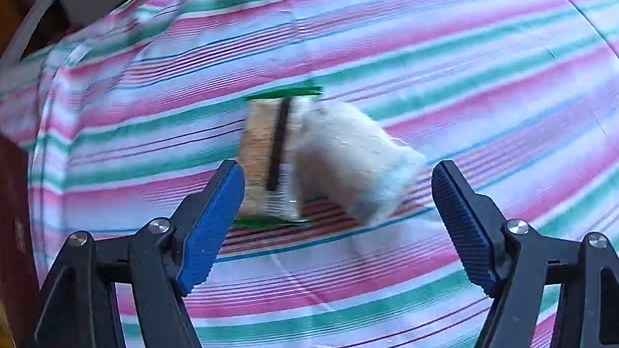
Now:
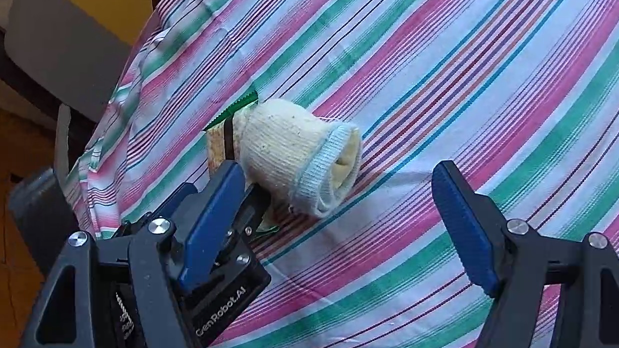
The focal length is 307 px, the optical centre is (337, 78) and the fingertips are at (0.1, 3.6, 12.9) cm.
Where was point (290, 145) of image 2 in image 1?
[372, 152]
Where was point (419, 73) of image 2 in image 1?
[473, 139]
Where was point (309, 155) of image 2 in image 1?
[389, 168]
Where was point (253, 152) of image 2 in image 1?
[330, 144]
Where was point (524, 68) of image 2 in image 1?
[548, 168]
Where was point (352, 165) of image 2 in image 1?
[408, 190]
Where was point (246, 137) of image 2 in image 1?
[324, 127]
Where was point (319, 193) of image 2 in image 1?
[387, 202]
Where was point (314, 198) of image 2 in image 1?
[381, 207]
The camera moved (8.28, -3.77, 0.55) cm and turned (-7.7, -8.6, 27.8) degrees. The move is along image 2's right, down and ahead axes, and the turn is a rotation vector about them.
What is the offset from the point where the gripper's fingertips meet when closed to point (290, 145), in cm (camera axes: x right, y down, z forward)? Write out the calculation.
In image 1: (372, 152)
Lens distortion: small
Corrected for the turn = (372, 152) rotated by (7.7, 8.6, -27.8) degrees = (439, 77)
Parallax in x = 439 - 290 = 149 px
Pixels from centre = 439 - 337 = 102 px
Depth = (focal length * move right - pixels from centre * move ahead) / parallax = (307 * 8.28 - 102 * 0.55) / 149 = (2541.96 - 56.1) / 149 = 2485.86 / 149 = 16.7 cm
Right of the camera = (x - centre x) * depth / focal length = (290 - 337) * 16.7 / 307 = -2.6 cm
Down from the camera = (y - centre y) * depth / focal length = (145 - 78) * 16.7 / 307 = 3.6 cm
Offset = (right, down, depth) - fingertips = (-2.6, 3.6, 16.7) - (0.1, 3.6, 12.9) = (-2.7, 0.0, 3.8) cm
Between the fingers? no
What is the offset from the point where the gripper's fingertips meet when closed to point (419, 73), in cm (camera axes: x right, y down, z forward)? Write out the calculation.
In image 1: (473, 139)
Lens distortion: too large to triangulate
Estimated depth ~ 18.8 cm
Right of the camera = (x - centre x) * depth / focal length = (419 - 337) * 18.8 / 307 = 5.0 cm
Down from the camera = (y - centre y) * depth / focal length = (73 - 78) * 18.8 / 307 = -0.3 cm
Offset = (right, down, depth) - fingertips = (5.0, -0.3, 18.8) - (0.1, 3.6, 12.9) = (4.9, -3.9, 5.9) cm
Between the fingers? no
